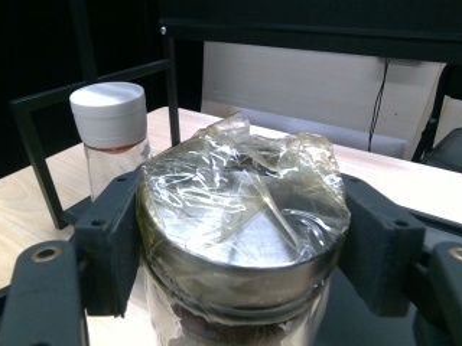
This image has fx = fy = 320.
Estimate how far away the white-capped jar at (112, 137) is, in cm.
21.8
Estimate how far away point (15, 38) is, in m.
1.065
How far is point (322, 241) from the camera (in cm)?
7.1
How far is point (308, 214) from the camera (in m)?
0.077
